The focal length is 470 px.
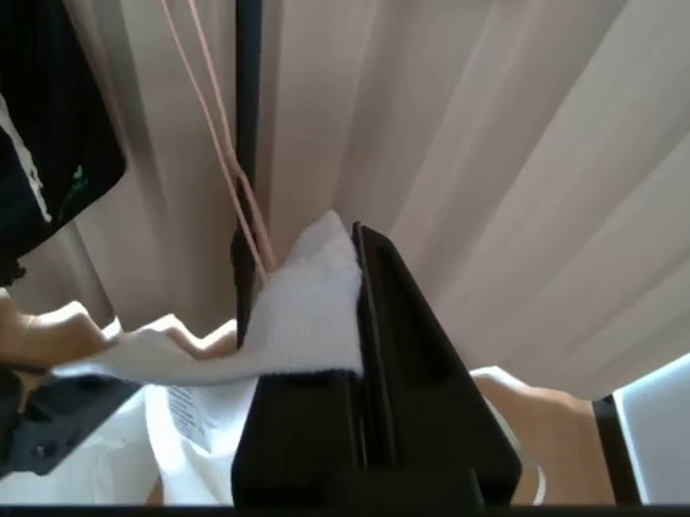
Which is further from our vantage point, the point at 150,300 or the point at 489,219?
the point at 150,300

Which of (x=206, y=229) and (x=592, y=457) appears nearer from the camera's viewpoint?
(x=206, y=229)

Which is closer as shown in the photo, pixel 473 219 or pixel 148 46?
pixel 148 46

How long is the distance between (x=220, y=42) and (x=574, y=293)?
87.4 cm

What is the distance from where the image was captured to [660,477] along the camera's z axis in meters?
1.219

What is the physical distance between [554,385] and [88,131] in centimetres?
139.6

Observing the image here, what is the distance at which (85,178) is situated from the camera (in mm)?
764

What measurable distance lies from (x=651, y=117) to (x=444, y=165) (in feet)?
0.964

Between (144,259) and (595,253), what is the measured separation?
0.972m

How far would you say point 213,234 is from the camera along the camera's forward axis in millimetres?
987

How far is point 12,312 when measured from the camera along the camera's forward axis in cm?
127.9

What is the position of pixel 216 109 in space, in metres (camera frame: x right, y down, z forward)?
(-0.207, -0.238, 0.733)

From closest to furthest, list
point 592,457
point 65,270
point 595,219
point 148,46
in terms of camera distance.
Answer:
1. point 148,46
2. point 595,219
3. point 65,270
4. point 592,457

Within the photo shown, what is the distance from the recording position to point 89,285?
1.101 m

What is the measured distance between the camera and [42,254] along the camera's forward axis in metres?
1.073

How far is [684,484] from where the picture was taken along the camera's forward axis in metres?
1.148

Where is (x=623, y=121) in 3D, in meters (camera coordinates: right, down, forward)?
(0.401, -0.199, 0.703)

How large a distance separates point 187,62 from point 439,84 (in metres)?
0.364

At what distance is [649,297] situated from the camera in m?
1.037

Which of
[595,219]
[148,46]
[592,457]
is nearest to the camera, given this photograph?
[148,46]

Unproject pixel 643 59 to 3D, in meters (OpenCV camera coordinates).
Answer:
(0.384, -0.258, 0.629)

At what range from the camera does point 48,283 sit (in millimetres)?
1183

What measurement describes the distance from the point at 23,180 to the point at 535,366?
1.316 m
